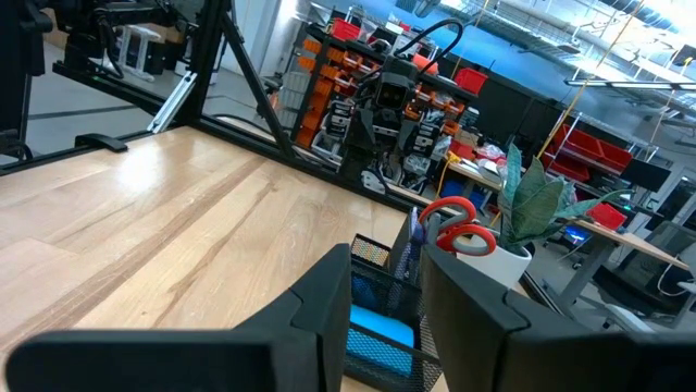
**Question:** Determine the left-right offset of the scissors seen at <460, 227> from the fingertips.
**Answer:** right 3.8in

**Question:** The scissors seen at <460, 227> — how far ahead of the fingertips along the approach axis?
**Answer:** approximately 8.3in

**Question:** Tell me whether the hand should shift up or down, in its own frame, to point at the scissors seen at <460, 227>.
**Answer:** down

